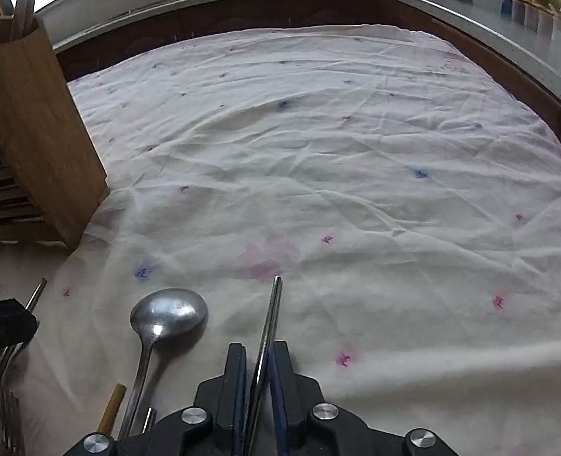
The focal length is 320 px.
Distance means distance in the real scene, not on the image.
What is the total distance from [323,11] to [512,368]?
1.187 metres

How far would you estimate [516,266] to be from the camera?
0.442 feet

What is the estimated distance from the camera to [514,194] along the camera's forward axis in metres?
0.169

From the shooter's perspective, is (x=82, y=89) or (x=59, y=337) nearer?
(x=59, y=337)

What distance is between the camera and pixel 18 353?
0.405 feet

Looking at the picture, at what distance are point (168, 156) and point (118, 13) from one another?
1798 millimetres

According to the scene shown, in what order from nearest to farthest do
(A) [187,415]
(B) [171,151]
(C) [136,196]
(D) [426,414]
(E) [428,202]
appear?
(A) [187,415] → (D) [426,414] → (E) [428,202] → (C) [136,196] → (B) [171,151]

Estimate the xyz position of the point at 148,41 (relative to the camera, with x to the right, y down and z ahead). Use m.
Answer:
(-0.478, -0.734, 0.997)

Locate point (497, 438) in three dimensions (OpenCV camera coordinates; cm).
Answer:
(8.9, 7.7, 8.3)

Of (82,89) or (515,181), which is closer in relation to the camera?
(515,181)

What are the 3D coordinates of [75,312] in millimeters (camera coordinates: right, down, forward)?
(-108, 42, 140)

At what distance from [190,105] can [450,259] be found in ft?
0.840

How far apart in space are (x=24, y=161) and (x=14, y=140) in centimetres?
1.4

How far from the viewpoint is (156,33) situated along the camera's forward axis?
975mm

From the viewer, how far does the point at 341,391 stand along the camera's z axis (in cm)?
10.7

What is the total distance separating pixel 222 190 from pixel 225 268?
0.058 metres

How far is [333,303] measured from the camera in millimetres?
133

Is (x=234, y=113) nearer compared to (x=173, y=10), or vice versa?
(x=234, y=113)

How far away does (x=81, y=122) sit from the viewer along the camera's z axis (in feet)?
0.562

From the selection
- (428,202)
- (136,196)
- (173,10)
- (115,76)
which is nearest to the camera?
(428,202)

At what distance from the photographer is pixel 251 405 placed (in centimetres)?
10.5

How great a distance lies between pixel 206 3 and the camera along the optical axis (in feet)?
2.988

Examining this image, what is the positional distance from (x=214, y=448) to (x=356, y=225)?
0.125 metres
